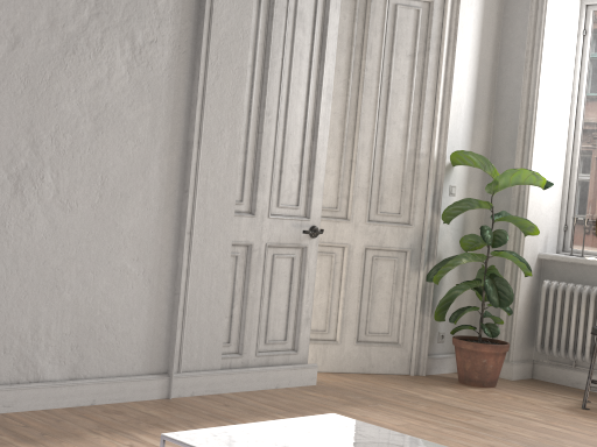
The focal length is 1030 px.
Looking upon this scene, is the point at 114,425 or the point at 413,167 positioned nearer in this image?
the point at 114,425

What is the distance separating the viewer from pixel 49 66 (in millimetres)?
5096

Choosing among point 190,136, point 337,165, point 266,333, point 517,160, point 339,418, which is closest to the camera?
point 339,418

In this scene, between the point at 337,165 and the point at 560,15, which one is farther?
the point at 560,15

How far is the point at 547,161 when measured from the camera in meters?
7.87

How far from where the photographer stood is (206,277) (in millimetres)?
5988

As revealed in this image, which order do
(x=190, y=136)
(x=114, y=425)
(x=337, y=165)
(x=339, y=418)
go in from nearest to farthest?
1. (x=339, y=418)
2. (x=114, y=425)
3. (x=190, y=136)
4. (x=337, y=165)

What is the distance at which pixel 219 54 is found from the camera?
19.4 feet

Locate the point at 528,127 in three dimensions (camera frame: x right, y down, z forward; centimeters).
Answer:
(168, -71, 775)

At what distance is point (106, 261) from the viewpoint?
17.9ft

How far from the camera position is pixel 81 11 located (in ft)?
17.1

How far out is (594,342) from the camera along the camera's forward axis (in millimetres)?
7536

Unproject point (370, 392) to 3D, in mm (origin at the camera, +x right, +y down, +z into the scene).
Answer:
(450, 1077, 6644)

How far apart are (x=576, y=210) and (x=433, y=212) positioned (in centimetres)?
125

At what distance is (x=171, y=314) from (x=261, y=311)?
28.8 inches

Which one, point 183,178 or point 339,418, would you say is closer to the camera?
point 339,418

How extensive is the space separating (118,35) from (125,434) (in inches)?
81.4

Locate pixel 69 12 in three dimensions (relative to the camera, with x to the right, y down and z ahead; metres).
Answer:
(-1.16, -1.07, 5.15)

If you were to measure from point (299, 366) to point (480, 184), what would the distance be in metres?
2.25

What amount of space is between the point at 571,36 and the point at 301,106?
8.53 feet

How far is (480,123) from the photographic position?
7.86m

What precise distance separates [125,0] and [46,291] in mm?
1588

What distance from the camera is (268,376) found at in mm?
6393
